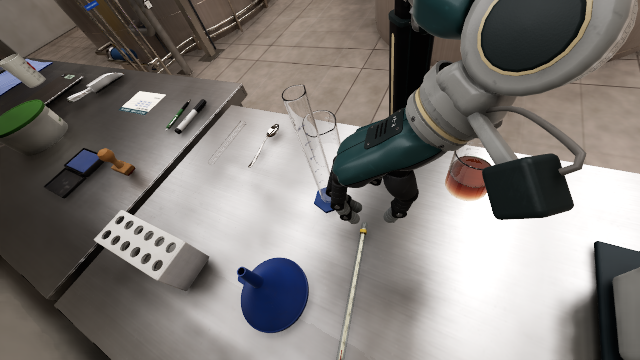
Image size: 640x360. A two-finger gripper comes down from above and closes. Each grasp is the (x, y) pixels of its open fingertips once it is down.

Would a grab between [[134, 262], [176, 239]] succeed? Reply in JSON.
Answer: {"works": false, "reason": "too_narrow"}

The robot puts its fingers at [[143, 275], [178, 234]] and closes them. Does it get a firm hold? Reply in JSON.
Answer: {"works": true}

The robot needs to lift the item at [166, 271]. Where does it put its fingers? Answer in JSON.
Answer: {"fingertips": [[131, 269], [165, 226]]}

